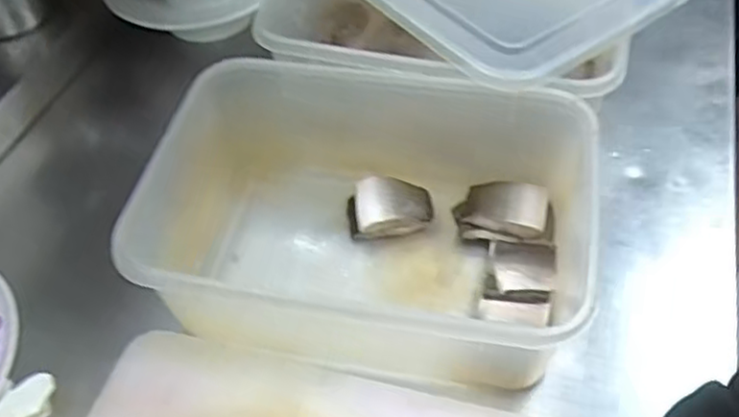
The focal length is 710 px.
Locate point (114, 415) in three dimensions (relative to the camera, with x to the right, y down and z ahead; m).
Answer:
(-0.173, 0.140, 0.479)

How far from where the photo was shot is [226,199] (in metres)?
0.58

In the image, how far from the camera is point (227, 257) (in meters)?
0.58

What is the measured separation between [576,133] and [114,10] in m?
0.48

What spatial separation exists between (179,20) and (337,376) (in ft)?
1.47

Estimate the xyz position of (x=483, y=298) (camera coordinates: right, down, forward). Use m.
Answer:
(0.084, 0.066, 0.519)

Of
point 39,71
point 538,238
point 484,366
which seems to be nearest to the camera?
point 484,366

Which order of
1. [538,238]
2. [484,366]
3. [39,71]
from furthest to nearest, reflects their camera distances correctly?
[39,71], [538,238], [484,366]

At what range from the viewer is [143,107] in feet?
2.51

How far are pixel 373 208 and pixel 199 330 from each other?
0.547 ft

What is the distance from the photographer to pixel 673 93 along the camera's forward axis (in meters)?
0.67

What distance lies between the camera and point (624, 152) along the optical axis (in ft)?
2.06

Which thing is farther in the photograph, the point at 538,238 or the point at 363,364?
the point at 538,238

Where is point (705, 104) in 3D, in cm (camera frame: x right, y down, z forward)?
(31.3, -9.7, 65.8)

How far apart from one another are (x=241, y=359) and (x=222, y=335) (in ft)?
0.07

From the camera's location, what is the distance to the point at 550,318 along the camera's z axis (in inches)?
19.70

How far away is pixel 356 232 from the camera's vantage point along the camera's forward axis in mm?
577

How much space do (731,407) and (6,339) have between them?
17.59 inches

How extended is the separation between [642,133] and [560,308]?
0.741 feet

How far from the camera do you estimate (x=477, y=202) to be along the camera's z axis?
22.52 inches

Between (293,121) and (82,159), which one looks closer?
(293,121)

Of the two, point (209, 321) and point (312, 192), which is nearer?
point (209, 321)

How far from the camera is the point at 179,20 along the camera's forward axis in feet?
2.46
